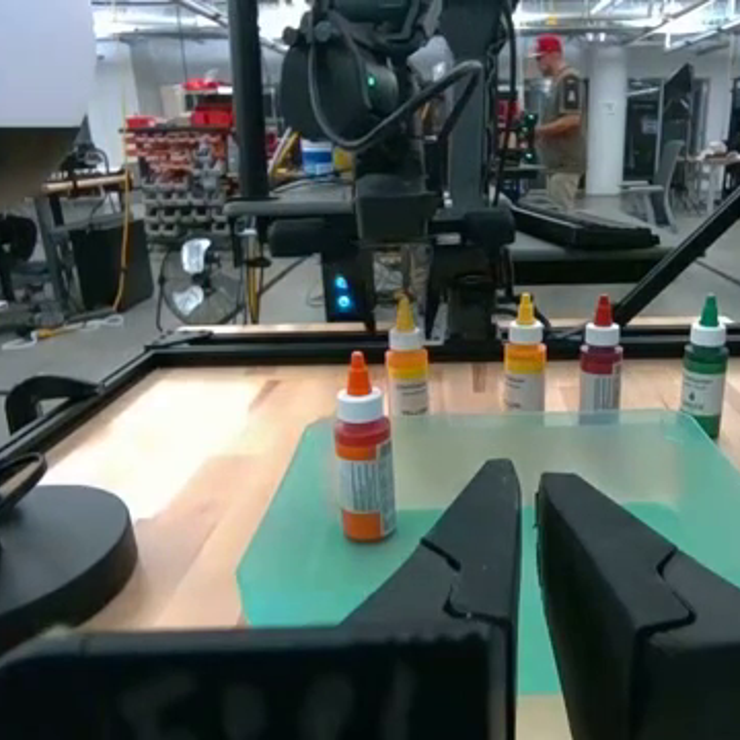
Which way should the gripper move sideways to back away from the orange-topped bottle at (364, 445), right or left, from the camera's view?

right

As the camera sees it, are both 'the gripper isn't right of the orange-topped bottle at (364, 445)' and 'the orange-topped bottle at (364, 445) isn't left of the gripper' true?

no

